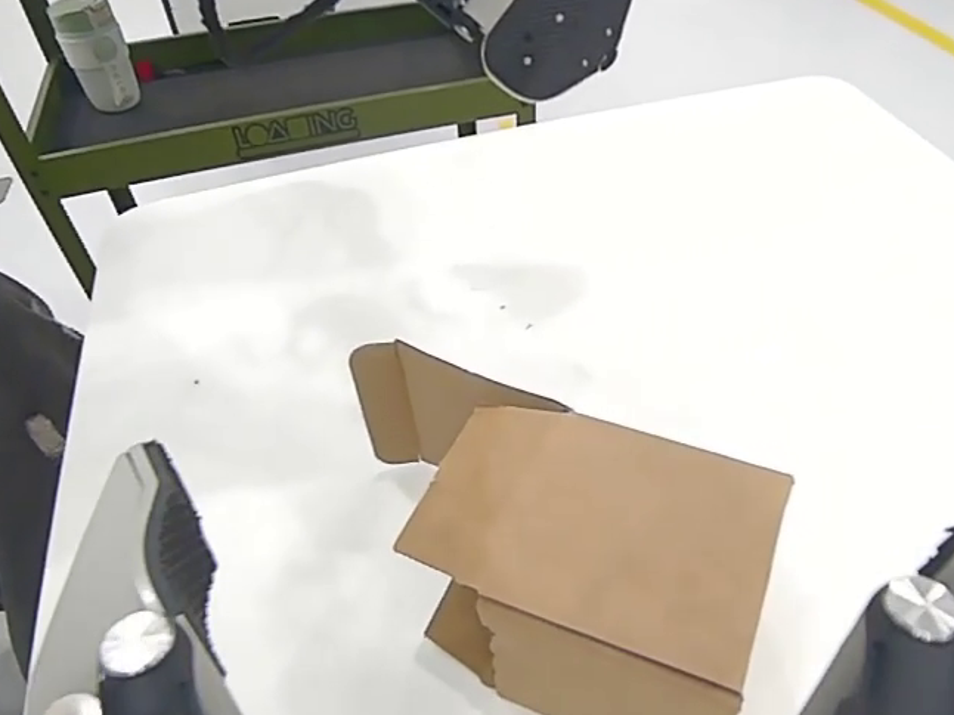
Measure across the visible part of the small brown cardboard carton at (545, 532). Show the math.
Real size ≈ 10.5 cm
Edge pixels: (492, 686), (585, 417)
Size in pixels = sqrt((585 - 492)^2 + (686 - 417)^2) = 285 px
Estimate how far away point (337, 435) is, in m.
0.365
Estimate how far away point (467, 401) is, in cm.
28.9
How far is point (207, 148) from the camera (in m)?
0.863
